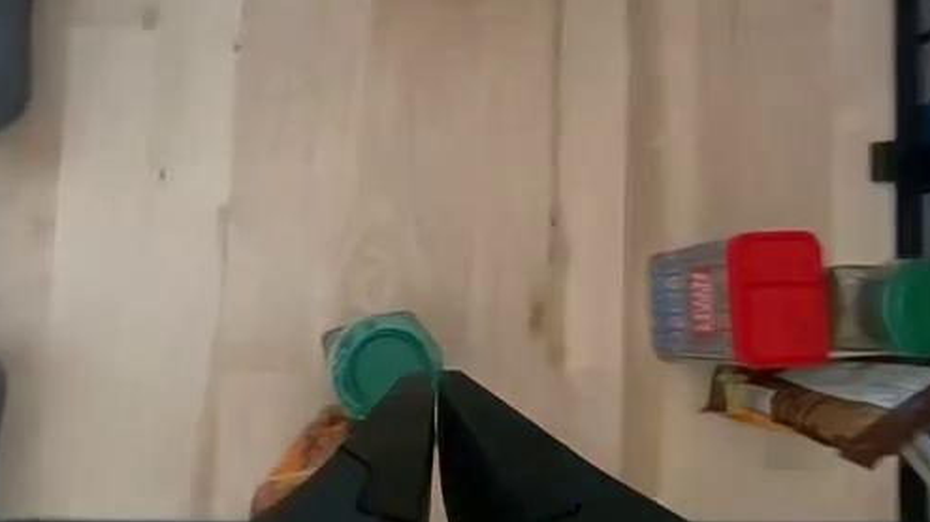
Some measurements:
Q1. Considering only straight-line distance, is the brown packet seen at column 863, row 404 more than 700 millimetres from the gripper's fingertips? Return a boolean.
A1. False

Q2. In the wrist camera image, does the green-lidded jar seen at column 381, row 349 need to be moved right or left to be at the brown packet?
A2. Right.

